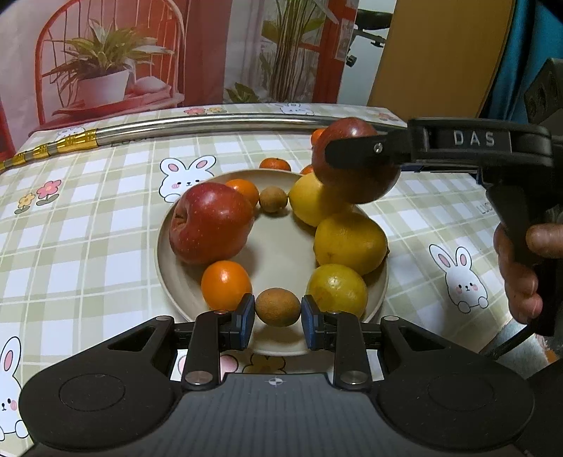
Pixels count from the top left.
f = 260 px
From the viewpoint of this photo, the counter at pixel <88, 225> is 21cm away.
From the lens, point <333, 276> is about 16cm away.
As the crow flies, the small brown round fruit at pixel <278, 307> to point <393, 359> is 7cm.
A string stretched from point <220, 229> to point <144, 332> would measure 9cm.
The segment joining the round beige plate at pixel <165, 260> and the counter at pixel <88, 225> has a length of 11cm.
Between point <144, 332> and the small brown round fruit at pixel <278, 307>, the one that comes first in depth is point <144, 332>.
